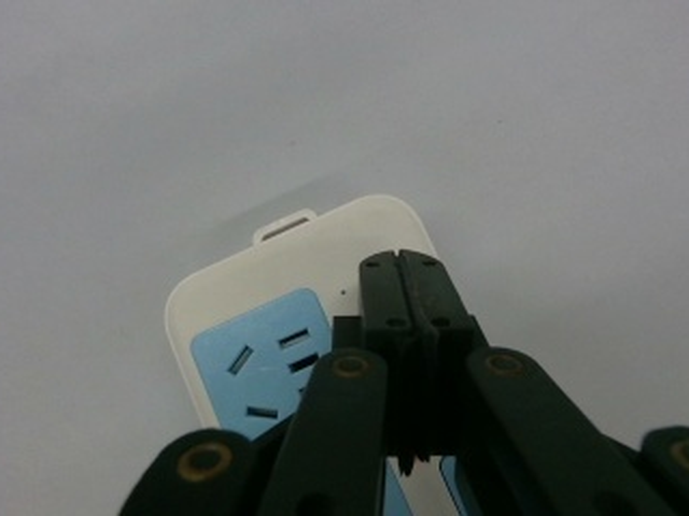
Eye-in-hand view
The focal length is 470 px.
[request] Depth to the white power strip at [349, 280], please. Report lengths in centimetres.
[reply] The depth of the white power strip at [349, 280] is 12 cm.
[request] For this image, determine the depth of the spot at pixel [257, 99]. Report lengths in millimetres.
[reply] Looking through the camera, the spot at pixel [257, 99] is about 155 mm away.
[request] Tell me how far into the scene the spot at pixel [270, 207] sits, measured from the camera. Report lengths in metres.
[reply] The spot at pixel [270, 207] appears at a camera distance of 0.15 m.
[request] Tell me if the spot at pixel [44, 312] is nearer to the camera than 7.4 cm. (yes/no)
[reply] no
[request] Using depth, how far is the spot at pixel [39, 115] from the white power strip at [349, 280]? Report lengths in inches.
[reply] The straight-line distance between the spot at pixel [39, 115] and the white power strip at [349, 280] is 5 in.
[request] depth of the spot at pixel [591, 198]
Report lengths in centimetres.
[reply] The range from the camera to the spot at pixel [591, 198] is 14 cm.
